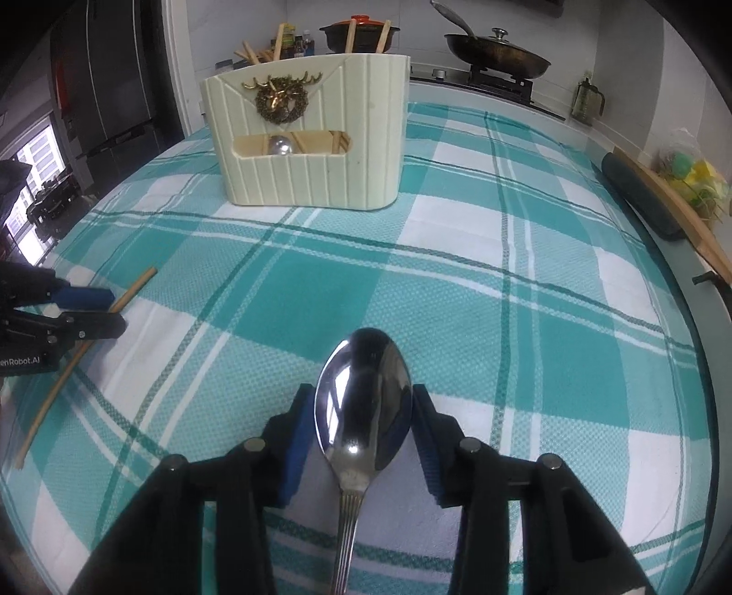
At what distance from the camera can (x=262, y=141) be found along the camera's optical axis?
16.9 centimetres

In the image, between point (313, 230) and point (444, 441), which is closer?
point (444, 441)

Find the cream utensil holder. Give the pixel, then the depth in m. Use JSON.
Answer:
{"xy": [311, 182], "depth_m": 0.195}

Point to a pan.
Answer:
(498, 55)

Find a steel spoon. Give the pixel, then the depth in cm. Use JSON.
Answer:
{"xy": [366, 366], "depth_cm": 10.5}

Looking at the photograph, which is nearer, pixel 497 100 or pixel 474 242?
pixel 474 242

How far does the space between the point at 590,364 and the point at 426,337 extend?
0.109m

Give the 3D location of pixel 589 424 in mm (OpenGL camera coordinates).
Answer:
(124, -59, -106)

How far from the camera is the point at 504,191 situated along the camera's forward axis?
24.2cm

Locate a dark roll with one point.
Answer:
(641, 196)

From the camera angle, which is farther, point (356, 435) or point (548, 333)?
point (548, 333)

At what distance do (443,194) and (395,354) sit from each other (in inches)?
7.15

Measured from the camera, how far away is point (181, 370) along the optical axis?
0.422ft

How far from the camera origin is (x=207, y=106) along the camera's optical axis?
146 mm

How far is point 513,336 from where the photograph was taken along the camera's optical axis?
141 mm

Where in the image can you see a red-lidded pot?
(359, 32)

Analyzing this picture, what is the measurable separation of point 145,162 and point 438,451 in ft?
3.898

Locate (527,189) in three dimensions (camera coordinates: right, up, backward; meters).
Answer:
(0.186, 0.142, -0.251)

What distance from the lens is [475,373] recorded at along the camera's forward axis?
129 mm

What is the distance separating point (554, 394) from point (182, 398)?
195 millimetres

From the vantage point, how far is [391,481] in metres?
0.101

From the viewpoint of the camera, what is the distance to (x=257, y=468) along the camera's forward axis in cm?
7.0
